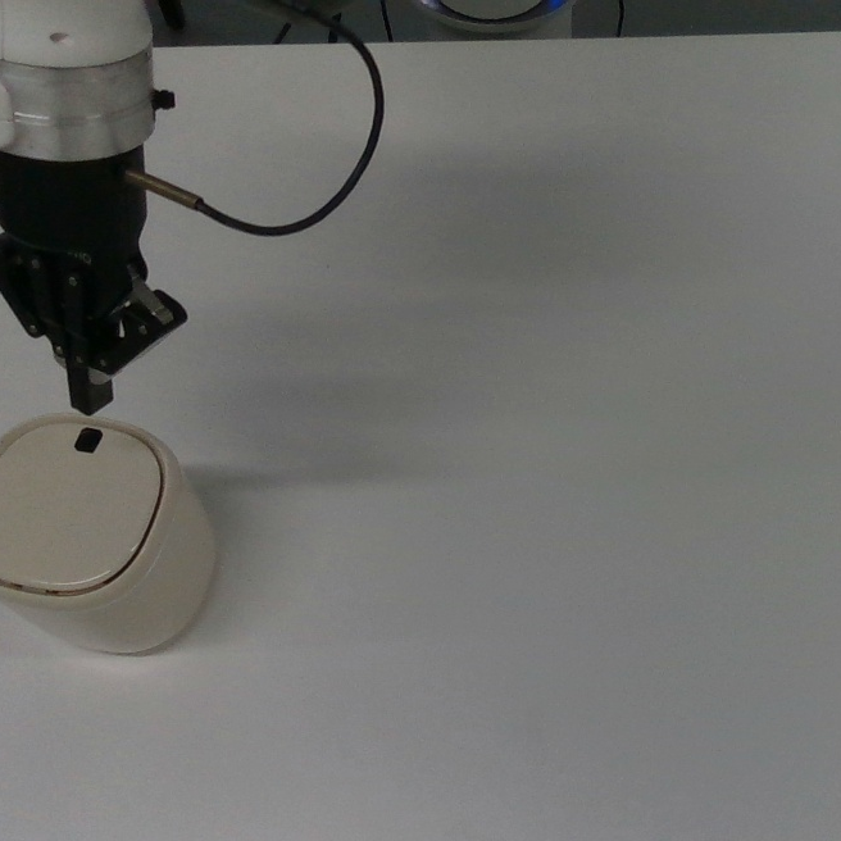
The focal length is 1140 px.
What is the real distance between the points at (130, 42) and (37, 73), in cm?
4.4
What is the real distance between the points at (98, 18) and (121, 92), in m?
0.036
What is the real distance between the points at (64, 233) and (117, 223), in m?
0.026
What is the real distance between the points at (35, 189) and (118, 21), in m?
0.094
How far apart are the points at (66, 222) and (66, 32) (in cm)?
9.9
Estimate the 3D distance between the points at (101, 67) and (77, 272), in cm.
12.6
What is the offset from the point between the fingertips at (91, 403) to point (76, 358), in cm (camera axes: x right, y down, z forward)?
0.8, -2.4, -3.8
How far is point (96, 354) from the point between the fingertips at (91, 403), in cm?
5.0
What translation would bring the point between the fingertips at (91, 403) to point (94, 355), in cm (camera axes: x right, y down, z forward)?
1.9, -2.5, -3.9
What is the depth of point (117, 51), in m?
0.525
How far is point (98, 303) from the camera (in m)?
0.619
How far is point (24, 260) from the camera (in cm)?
61.2
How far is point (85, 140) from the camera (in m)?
0.540
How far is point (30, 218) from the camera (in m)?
0.566
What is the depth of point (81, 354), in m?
0.647
